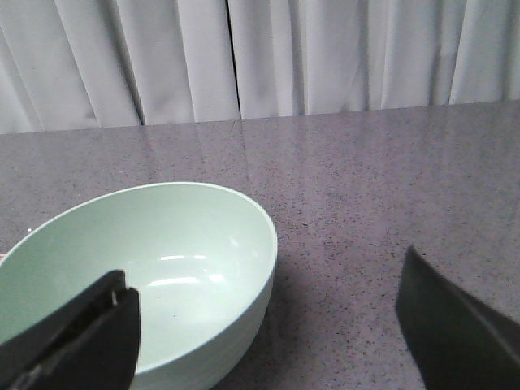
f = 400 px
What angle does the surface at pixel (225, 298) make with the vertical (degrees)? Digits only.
65
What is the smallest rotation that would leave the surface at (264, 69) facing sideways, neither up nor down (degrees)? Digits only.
2
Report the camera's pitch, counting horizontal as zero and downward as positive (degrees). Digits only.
31
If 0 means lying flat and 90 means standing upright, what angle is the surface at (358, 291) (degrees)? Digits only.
0
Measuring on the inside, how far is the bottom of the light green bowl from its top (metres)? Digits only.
0.091
